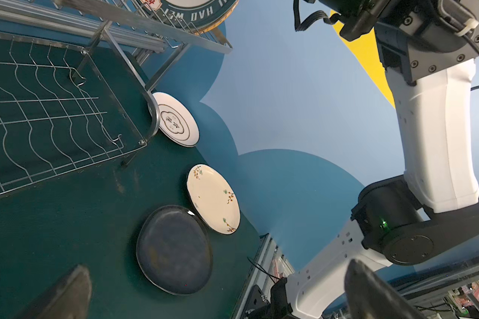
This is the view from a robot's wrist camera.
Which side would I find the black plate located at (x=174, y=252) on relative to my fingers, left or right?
Left!

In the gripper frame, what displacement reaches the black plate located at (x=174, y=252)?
Left: 8.0 cm / down: 33.7 cm / forward: 28.4 cm

